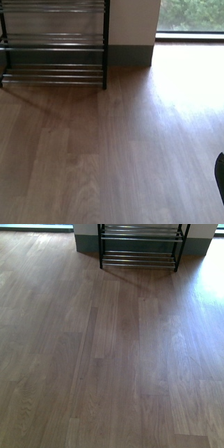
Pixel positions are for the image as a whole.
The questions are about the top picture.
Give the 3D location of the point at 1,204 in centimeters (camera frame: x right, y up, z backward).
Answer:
(-29.0, -24.5, -71.2)

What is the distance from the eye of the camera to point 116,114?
1.057m

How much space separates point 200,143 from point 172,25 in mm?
969

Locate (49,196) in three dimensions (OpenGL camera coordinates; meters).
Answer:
(-0.168, -0.228, -0.745)

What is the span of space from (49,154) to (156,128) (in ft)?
1.284

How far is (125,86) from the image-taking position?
1.228 m

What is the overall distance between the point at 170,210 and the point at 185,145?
0.881 ft

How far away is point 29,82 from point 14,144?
1.267 ft

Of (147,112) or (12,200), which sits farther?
(147,112)

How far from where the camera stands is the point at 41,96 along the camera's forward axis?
1.118m

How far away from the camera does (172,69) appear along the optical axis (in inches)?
53.93

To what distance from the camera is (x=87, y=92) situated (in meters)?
1.162

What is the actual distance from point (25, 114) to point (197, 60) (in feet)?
3.028

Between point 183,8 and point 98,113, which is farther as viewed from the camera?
point 183,8

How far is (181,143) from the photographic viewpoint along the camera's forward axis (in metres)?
0.954

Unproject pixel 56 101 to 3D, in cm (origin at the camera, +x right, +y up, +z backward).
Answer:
(-22.5, 4.1, -109.4)

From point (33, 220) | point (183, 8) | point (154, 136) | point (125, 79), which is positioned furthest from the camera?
point (183, 8)

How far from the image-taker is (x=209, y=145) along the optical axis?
0.962 m

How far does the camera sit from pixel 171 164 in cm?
87.5

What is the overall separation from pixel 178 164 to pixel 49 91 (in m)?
0.590

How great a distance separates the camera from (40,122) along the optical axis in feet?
3.244

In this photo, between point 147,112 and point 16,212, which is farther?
point 147,112

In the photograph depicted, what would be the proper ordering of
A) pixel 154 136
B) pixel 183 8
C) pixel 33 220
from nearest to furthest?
pixel 33 220 < pixel 154 136 < pixel 183 8
